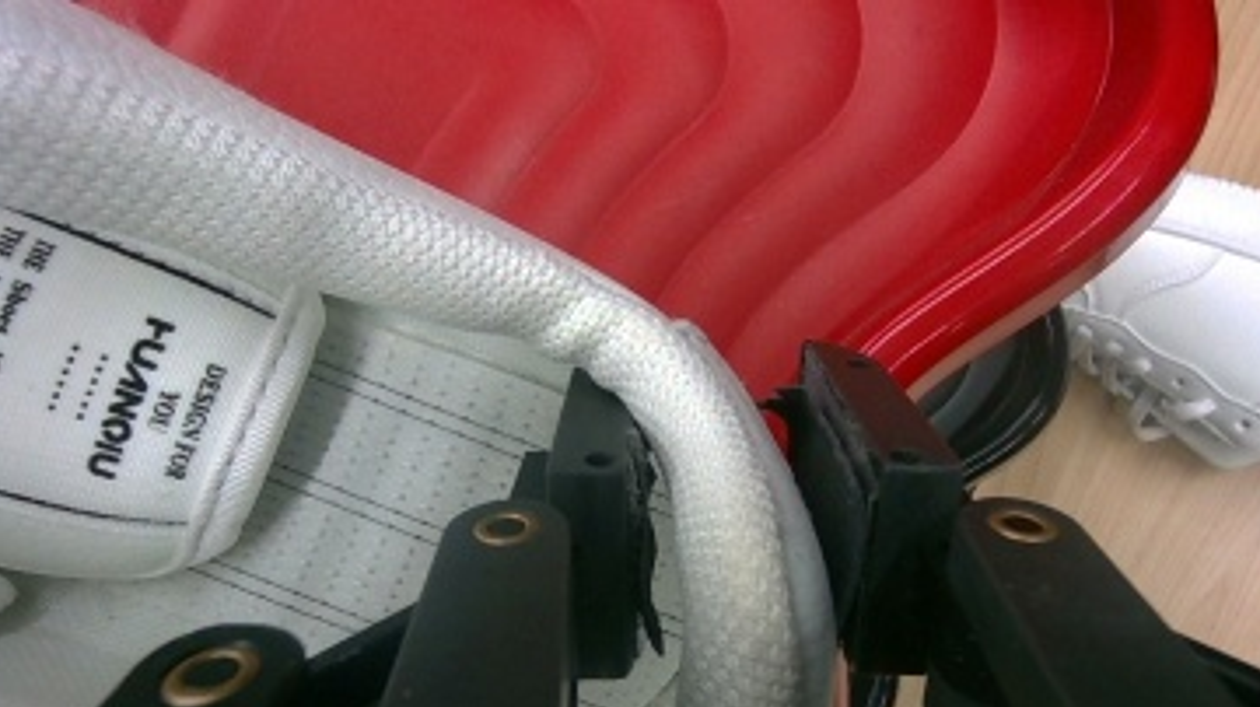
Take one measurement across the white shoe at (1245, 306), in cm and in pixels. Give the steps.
Actual span: about 12.5 cm
Endpoints: (1230, 467), (1256, 195)
Span in pixels = sqrt((1256 - 1230)^2 + (467 - 195)^2) = 273 px
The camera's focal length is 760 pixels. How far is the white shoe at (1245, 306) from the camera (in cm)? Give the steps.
Depth = focal length * actual span / span in pixels = 760 * 12.5 / 273 = 34.8 cm
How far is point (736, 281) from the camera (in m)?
0.164
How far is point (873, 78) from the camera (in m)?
0.160
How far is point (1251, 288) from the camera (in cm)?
33.0
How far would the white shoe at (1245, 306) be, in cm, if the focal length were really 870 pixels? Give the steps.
Depth = focal length * actual span / span in pixels = 870 * 12.5 / 273 = 39.8 cm
